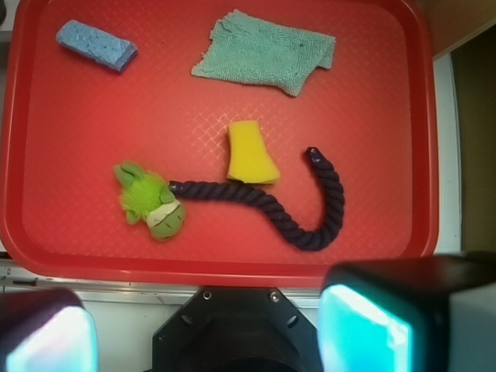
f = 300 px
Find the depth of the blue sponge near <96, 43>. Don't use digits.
Twenty-seven centimetres
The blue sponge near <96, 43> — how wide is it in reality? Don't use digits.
Three centimetres
